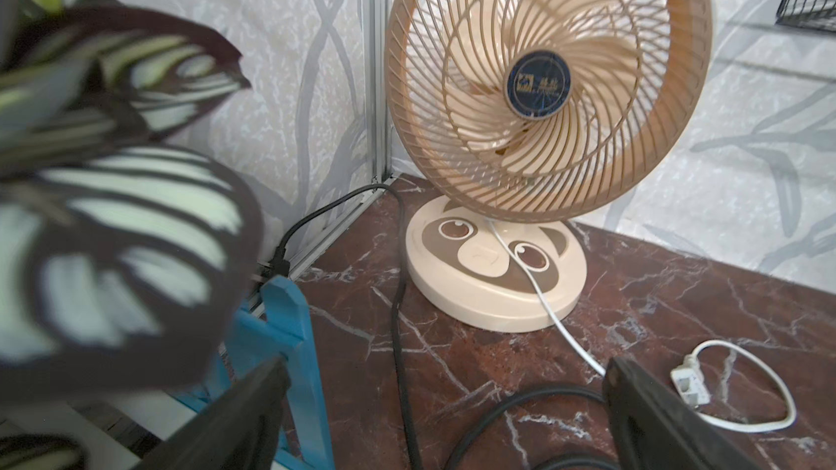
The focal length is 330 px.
Would shifting the white plug to the left, in the camera's view, reduce its clearance from the tan fan?
Yes

If y counts upward from the bottom of the image, does max(y of the tan fan, y of the white plug) equal the y of the tan fan?
Yes

Suppose a toss meant for the tan fan hit the white plug instead. Did it go wide to the left or right of the target, as seen by the camera?
Right

